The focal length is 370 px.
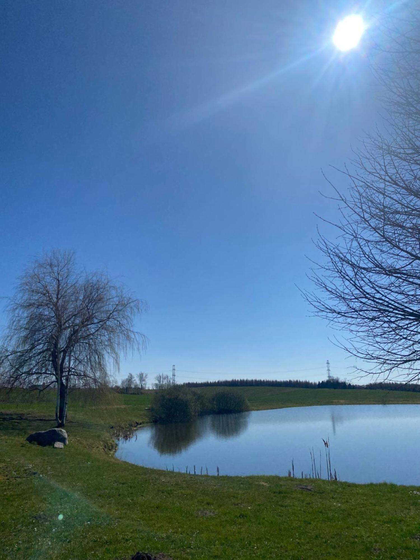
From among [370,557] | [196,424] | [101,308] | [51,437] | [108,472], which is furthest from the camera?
[196,424]

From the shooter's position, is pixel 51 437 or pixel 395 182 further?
pixel 51 437

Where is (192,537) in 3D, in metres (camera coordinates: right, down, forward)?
(-0.31, 4.60, 6.61)

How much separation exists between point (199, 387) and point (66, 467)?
62420 millimetres

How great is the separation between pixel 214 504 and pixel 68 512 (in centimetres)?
330

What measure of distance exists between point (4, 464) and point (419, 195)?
13.3 m

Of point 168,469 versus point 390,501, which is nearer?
point 390,501

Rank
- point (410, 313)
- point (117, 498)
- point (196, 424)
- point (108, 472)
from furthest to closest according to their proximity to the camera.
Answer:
point (196, 424) > point (108, 472) > point (117, 498) > point (410, 313)

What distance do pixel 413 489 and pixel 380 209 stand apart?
10527 millimetres

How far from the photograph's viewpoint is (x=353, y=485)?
11812 mm

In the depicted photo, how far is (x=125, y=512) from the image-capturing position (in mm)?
7918

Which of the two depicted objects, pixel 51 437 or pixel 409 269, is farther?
pixel 51 437

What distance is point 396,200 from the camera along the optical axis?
184 inches

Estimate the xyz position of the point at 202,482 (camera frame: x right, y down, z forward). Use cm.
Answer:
(-22, 628, 1150)

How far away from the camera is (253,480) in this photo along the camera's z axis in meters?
12.0

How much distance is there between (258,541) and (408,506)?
488cm

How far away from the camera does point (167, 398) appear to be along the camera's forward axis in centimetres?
4016

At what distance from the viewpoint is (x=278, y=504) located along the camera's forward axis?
901 centimetres

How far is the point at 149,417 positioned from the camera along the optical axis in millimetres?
38906

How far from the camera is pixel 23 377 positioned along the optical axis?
1973 centimetres

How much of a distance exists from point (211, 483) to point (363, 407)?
51.4 meters

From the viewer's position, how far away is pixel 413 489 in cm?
1123

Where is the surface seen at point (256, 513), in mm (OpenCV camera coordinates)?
(1021, 5180, 8211)
